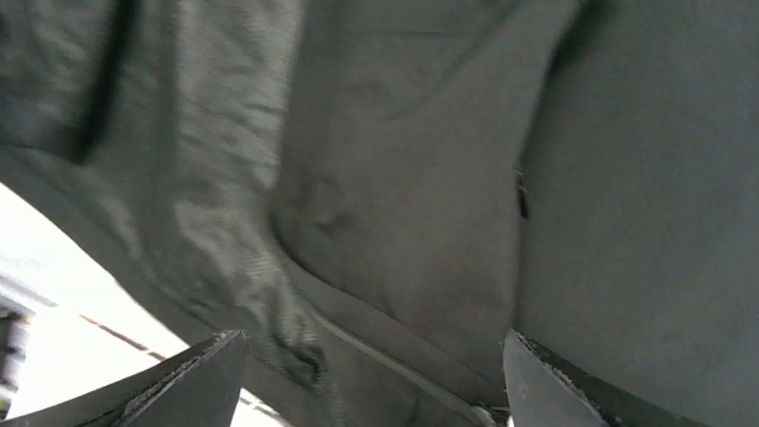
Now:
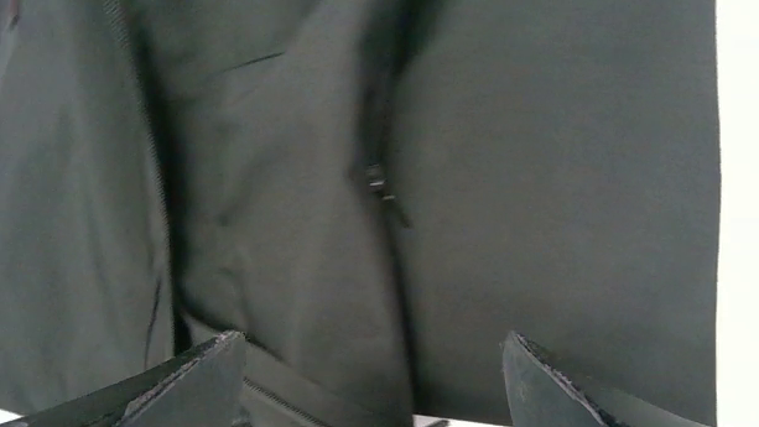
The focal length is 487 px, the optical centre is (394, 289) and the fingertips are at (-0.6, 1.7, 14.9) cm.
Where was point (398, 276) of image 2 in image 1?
[520, 260]
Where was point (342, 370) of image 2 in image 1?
[456, 334]
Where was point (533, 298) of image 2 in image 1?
[634, 301]
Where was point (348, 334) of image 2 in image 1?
[466, 303]
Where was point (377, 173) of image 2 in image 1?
[518, 165]
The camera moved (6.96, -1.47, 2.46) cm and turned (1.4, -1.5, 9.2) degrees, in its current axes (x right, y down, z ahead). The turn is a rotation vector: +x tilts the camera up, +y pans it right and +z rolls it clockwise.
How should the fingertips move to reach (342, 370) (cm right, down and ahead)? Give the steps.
In image 1: (456, 334)
Lens distortion: small
Corrected for the turn = (456, 334) rotated by (-1.4, 1.5, -9.2) degrees = (477, 335)
Parallax in x = 477 − 342 = 135 px
Pixels from centre = 477 − 394 = 83 px
Depth = (focal length × move right − pixels from centre × move ahead) ÷ parallax = (487 × 6.96 − 83 × 2.46) ÷ 135 = (3389.52 − 204.18) ÷ 135 = 3185.34 ÷ 135 = 23.6 cm
Right of the camera = (x − centre x) × depth ÷ focal length = (342 − 394) × 23.6 ÷ 487 = -2.5 cm
Down from the camera = (y − centre y) × depth ÷ focal length = (370 − 289) × 23.6 ÷ 487 = 3.9 cm
From the fingertips = (right, down, depth) − fingertips = (-2.5, 3.9, 23.6) − (-0.6, 1.7, 14.9) = (-1.9, 2.2, 8.7) cm
Between the fingers? no
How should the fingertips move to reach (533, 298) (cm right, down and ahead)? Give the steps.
In image 1: (634, 301)
Lens distortion: small
Corrected for the turn = (634, 301) rotated by (-1.4, 1.5, -9.2) degrees = (650, 273)
Parallax in x = 650 − 533 = 117 px
Pixels from centre = 650 − 394 = 256 px
Depth = (focal length × move right − pixels from centre × move ahead) ÷ parallax = (487 × 6.96 − 256 × 2.46) ÷ 117 = (3389.52 − 629.76) ÷ 117 = 2759.76 ÷ 117 = 23.6 cm
Right of the camera = (x − centre x) × depth ÷ focal length = (533 − 394) × 23.6 ÷ 487 = 6.7 cm
Down from the camera = (y − centre y) × depth ÷ focal length = (298 − 289) × 23.6 ÷ 487 = 0.4 cm
From the fingertips = (right, down, depth) − fingertips = (6.7, 0.4, 23.6) − (-0.6, 1.7, 14.9) = (7.3, -1.3, 8.7) cm
Between the fingers? no
